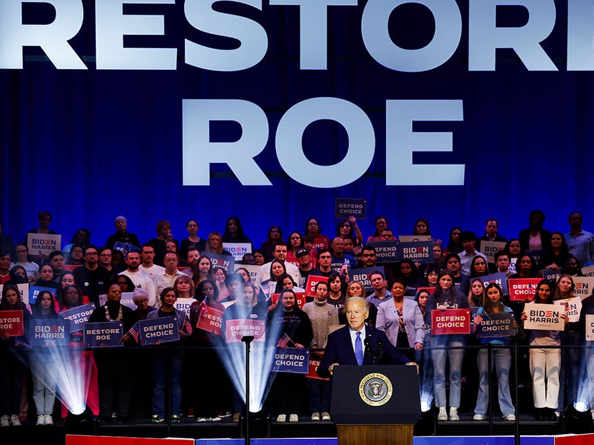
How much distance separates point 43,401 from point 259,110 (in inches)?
362

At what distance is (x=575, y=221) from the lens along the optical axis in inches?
896

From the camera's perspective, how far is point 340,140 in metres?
26.2

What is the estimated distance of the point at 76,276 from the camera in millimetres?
20223

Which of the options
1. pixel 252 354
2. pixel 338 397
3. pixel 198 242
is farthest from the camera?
pixel 198 242

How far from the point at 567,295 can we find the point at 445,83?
29.9 ft

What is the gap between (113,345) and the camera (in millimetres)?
17588

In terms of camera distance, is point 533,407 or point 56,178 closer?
point 533,407

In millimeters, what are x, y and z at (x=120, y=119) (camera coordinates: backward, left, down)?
(-26366, 2417, -1410)

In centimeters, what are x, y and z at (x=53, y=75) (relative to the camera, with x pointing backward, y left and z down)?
(-2607, 330, -199)

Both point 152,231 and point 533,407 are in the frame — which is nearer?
point 533,407

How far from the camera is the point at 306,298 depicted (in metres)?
19.6

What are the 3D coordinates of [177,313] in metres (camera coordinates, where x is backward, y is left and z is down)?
(-18.22, 1.13, 0.86)

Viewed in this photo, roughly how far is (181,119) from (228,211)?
140cm

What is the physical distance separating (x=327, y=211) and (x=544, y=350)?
8.62m

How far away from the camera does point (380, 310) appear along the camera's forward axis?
1816 cm

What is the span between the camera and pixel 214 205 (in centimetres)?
2628

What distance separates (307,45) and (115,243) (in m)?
4.37

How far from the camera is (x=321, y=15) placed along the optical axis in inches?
1003

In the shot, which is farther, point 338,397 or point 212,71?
point 212,71

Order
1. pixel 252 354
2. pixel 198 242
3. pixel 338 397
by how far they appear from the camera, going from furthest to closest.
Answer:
pixel 198 242 → pixel 252 354 → pixel 338 397

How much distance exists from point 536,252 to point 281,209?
17.8ft

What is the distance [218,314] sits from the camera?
17.7 metres
